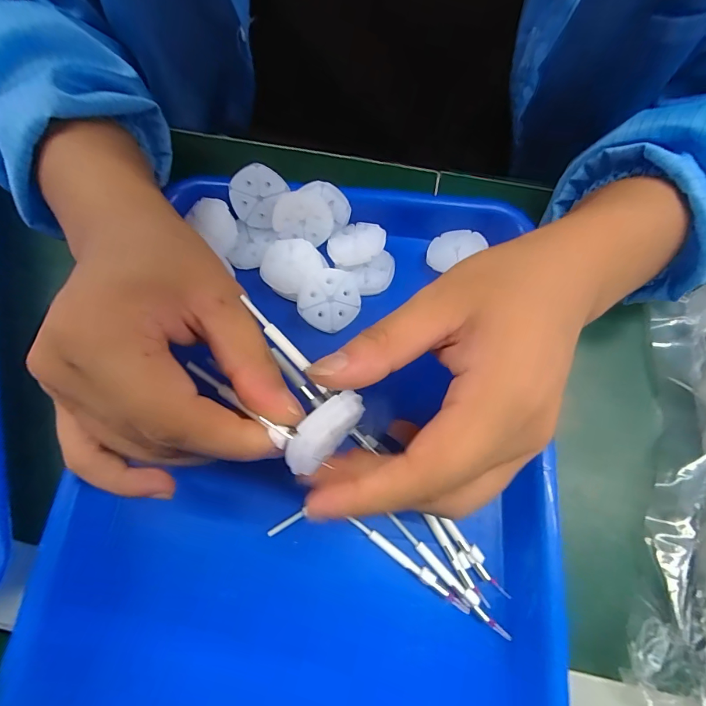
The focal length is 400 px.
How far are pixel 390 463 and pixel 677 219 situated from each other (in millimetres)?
193

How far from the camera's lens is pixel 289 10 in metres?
0.28

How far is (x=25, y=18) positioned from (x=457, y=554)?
37.3 cm

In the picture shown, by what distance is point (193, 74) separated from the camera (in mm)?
281

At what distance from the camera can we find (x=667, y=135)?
0.669 feet

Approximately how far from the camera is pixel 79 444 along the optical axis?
0.571 feet

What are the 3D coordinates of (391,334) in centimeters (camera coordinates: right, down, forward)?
(1.5, -0.7, 15.6)

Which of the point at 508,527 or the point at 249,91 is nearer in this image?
the point at 508,527

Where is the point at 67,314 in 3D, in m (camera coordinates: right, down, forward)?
(-0.098, -0.013, 0.138)

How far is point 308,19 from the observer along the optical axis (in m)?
0.28

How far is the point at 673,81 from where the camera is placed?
0.23 m

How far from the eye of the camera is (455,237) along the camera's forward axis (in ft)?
0.88

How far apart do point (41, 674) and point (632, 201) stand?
36.1cm

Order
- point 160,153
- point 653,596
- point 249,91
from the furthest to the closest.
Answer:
point 249,91
point 160,153
point 653,596

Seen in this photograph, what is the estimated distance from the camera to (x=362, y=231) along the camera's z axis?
0.862ft

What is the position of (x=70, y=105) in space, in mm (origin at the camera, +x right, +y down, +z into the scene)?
(-146, -128, 208)

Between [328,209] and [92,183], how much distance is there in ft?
0.42

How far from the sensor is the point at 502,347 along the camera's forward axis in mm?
146

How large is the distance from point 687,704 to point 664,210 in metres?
0.23

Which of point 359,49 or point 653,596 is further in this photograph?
point 359,49

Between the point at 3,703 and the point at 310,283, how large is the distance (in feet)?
0.79

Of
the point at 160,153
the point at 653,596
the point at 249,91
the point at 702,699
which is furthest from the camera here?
the point at 249,91
